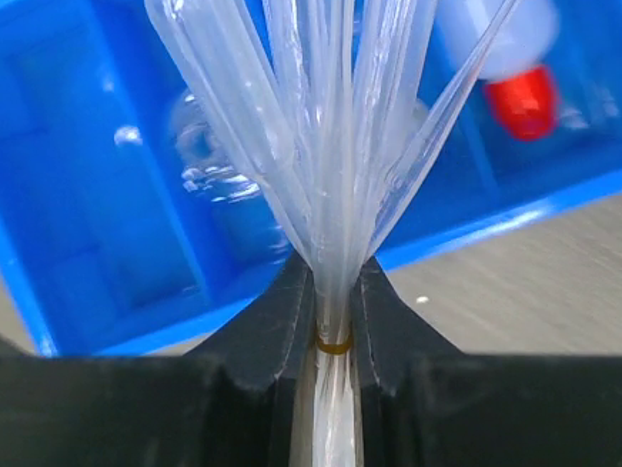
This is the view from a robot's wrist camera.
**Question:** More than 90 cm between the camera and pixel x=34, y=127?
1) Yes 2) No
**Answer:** 2)

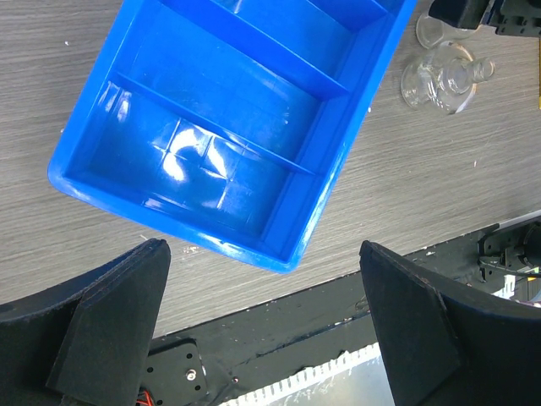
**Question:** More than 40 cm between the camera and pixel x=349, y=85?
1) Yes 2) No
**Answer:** 2)

